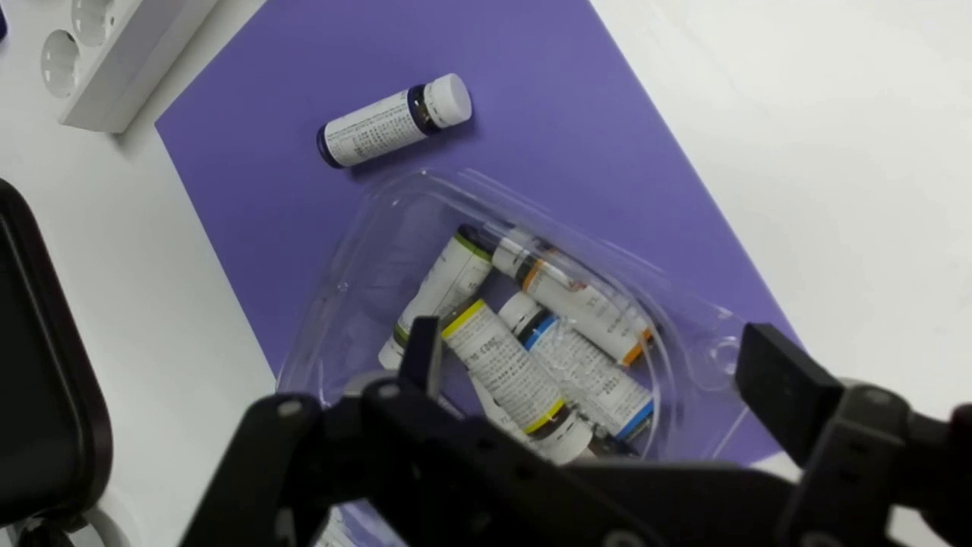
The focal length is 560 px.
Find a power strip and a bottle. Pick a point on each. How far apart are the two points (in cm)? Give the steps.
Power strip: pixel (116, 40), depth: about 32.0 cm
Bottle: pixel (430, 107), depth: about 26.2 cm
Offset across the image: about 19.4 cm
Depth offset = 32.0 - 26.2 = 5.8 cm
Total distance = sqrt(offset across the image^2 + depth offset^2) = sqrt(19.4^2 + 5.8^2) = 20.2 cm
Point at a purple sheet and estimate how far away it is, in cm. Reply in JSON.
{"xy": [565, 135], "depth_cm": 25.8}
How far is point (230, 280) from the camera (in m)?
0.352
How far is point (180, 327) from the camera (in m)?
0.375
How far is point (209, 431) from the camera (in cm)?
37.2
